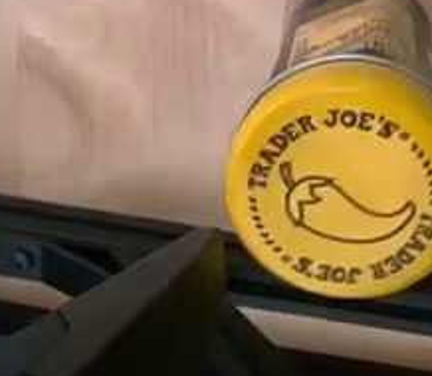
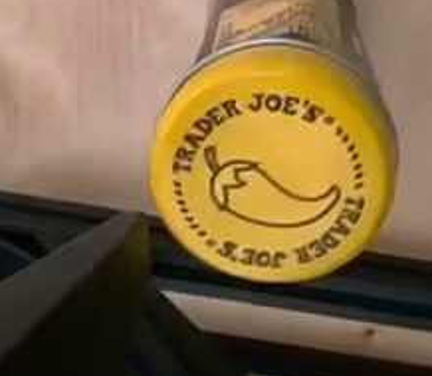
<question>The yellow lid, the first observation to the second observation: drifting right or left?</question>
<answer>left</answer>
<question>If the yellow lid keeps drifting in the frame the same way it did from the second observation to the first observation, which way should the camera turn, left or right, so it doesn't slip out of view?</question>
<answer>right</answer>
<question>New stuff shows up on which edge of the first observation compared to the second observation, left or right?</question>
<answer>left</answer>
